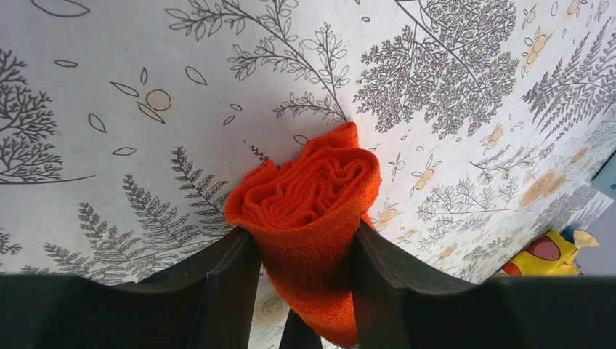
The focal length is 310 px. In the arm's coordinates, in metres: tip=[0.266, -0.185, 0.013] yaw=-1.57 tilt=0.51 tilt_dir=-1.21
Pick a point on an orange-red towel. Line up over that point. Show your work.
Orange-red towel: pixel (300, 203)
Spot straight below the gripper: (303, 218)
Offset right in the image ≈ -0.006 m
Offset up in the image ≈ 0.020 m
Image right, in the arm's axes = (cos(yaw), sin(yaw)) = (cos(-1.57), sin(-1.57)) = (0.001, -1.000)
Image up, in the arm's axes = (-sin(yaw), cos(yaw)) = (1.000, 0.001)
Move = offset right * image right + offset up * image up = -0.006 * (0.001, -1.000) + 0.020 * (1.000, 0.001) = (0.020, 0.006) m
New position = tip + move = (0.266, -0.185) + (0.020, 0.006) = (0.286, -0.179) m
Distance to move = sqrt(0.020^2 + 0.006^2) = 0.021 m
Already lined up (within 0.02 m)? 0.021 >= 0.02, so no
